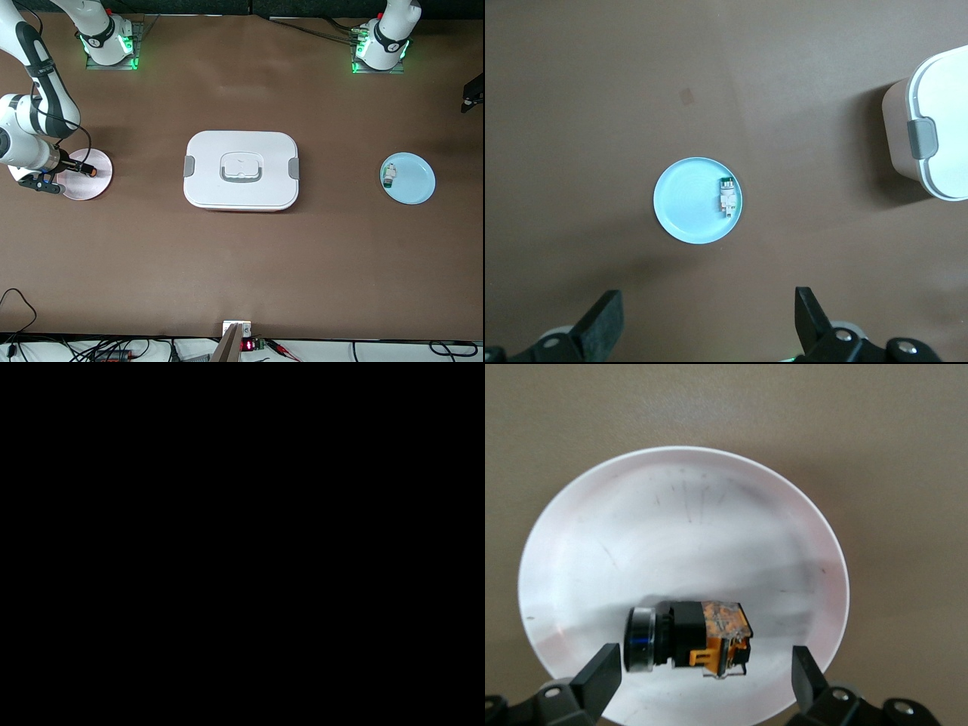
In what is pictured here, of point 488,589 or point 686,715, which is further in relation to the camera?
point 686,715

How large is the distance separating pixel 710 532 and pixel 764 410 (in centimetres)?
7.2

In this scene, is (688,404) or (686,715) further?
(686,715)

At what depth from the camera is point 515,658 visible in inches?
7.60

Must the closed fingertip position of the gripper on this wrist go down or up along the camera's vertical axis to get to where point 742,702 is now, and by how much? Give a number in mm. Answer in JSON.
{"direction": "down", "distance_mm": 47}

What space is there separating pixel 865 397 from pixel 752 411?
0.059m

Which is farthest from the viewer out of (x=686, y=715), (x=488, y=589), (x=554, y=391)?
(x=686, y=715)

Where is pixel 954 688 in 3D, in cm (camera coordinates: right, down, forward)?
(16.8, 10.5, 21.5)

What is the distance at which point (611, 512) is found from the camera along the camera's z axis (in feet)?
0.524

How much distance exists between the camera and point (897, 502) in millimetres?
169

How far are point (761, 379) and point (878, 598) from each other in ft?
0.488

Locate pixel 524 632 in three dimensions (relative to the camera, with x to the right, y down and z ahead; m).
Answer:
(-0.132, 0.056, 0.187)

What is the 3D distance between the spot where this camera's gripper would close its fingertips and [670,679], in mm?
53

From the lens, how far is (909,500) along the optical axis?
0.554 ft

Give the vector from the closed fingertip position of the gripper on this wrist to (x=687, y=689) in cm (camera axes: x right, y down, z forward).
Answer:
(-1.7, 3.9, 3.7)

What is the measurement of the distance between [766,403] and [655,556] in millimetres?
103

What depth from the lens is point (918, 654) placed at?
8.02 inches

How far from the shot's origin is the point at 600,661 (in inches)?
5.12

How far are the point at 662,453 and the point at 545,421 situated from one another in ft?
0.215

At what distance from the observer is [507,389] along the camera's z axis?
14.4cm

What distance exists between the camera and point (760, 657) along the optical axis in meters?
0.195

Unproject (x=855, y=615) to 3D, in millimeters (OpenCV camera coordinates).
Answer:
(84, 46, 192)

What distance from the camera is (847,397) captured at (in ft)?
0.493

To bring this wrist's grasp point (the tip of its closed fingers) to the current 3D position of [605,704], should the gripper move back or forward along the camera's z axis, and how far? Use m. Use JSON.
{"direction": "back", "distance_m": 0.032}

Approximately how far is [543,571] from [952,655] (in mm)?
273

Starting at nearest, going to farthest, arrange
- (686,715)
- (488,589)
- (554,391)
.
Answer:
1. (554,391)
2. (488,589)
3. (686,715)

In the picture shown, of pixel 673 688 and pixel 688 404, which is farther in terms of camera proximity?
pixel 673 688
